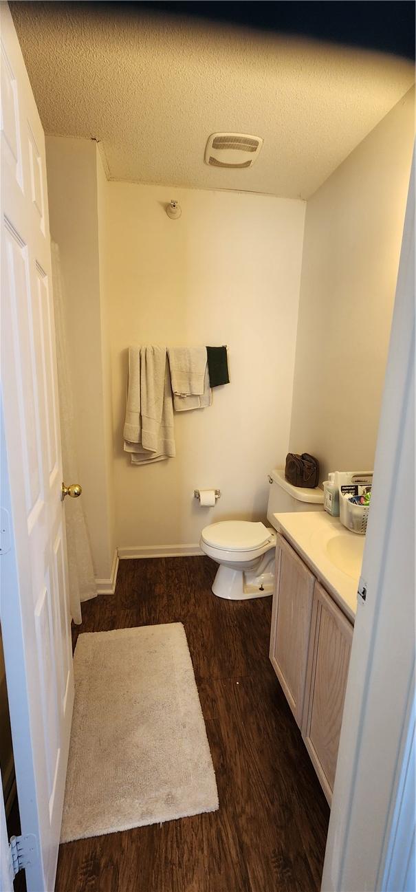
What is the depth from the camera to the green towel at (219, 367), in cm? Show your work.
Edges: (216, 346), (219, 387)
Real span across the view ≈ 26.3 cm
Apparent span = √((219 − 216)² + (387 − 346)²) = 41 px
Focal length ≈ 390 px
Distance = focal length × real span / apparent span = 390 × 26.3 / 41 = 250.2 cm
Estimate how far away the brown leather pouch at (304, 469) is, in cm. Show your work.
Edges: (302, 453), (302, 488)
Real span across the view ≈ 19.5 cm
Apparent span = 488 − 453 = 35 px
Distance = focal length × real span / apparent span = 390 × 19.5 / 35 = 217.3 cm
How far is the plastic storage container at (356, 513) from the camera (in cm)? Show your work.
Edges: (355, 485), (355, 533)
Real span across the view ≈ 18.0 cm
Apparent span = 533 − 485 = 48 px
Distance = focal length × real span / apparent span = 390 × 18.0 / 48 = 146.2 cm
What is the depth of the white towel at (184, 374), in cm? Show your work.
Edges: (187, 347), (187, 396)
Real span across the view ≈ 31.0 cm
Apparent span = 396 − 347 = 49 px
Distance = focal length × real span / apparent span = 390 × 31.0 / 49 = 246.7 cm
